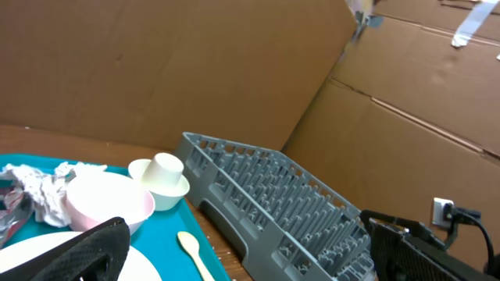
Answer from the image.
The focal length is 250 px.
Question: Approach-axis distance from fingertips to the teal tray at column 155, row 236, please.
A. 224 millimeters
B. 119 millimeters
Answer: A

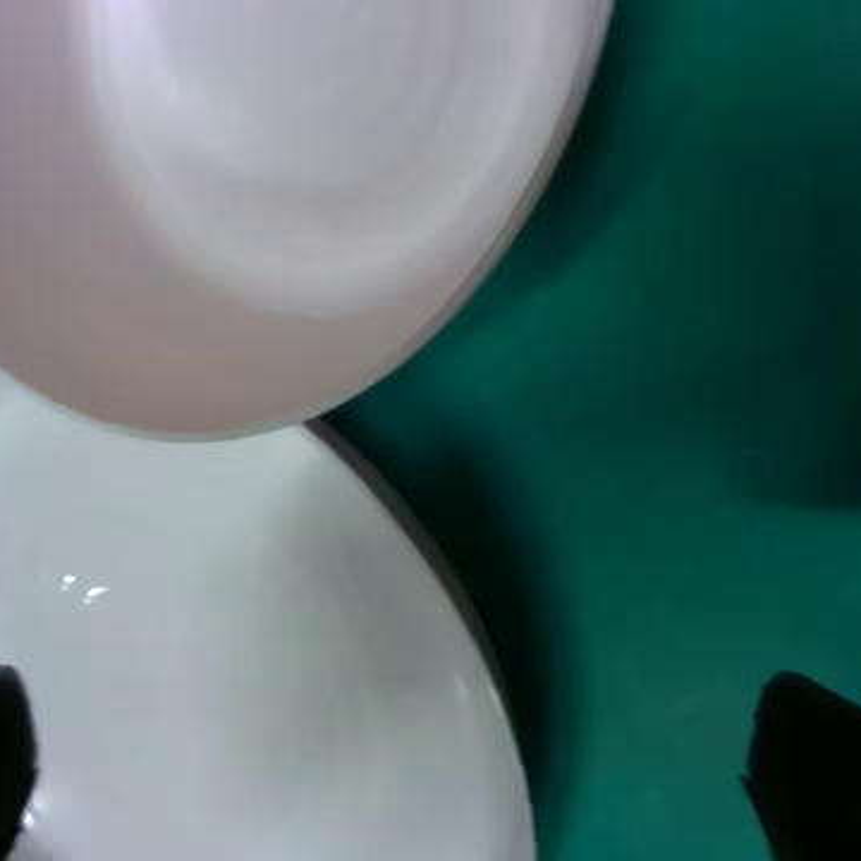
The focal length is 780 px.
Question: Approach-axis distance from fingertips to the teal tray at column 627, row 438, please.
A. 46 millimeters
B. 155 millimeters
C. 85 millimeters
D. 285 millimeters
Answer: A

